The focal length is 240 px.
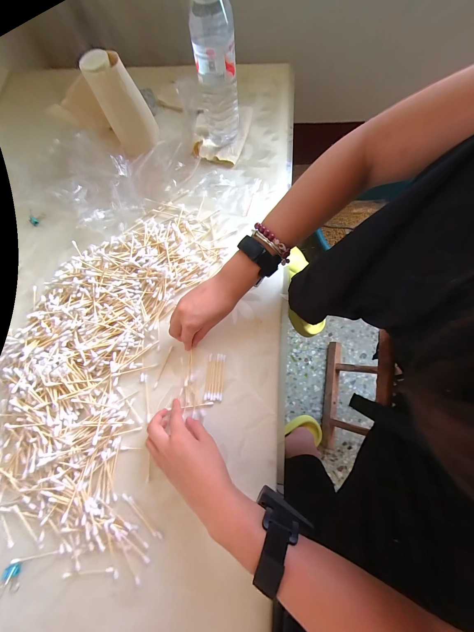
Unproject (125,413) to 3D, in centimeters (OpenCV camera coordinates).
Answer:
(-16.8, 14.6, 35.3)

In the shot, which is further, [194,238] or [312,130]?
[312,130]

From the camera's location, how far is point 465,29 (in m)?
0.419

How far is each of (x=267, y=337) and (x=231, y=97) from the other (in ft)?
1.307

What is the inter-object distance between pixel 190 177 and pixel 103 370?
0.378 metres

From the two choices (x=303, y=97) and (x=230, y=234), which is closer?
(x=230, y=234)

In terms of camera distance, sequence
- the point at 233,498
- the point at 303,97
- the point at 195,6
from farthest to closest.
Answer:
the point at 303,97
the point at 195,6
the point at 233,498

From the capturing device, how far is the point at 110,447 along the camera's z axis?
34.0 cm

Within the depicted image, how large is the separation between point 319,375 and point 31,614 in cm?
70.3

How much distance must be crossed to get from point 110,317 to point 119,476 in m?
0.233

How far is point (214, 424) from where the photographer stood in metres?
0.343

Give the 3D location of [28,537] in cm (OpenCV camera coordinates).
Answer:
(-28.8, 30.6, 32.5)

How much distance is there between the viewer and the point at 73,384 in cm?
35.3

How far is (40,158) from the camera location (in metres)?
0.459

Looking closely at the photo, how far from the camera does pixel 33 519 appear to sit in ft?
1.068

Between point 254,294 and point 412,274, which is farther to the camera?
point 254,294

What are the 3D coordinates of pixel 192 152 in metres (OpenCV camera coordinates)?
(-0.085, -0.314, 0.452)

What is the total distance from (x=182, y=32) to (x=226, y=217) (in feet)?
1.726

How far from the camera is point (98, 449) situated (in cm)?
34.0

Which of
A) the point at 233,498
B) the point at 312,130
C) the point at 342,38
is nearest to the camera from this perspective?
the point at 233,498

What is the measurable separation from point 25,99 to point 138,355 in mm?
619

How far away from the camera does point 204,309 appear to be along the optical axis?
12.26 inches

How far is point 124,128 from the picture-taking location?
42.8 centimetres
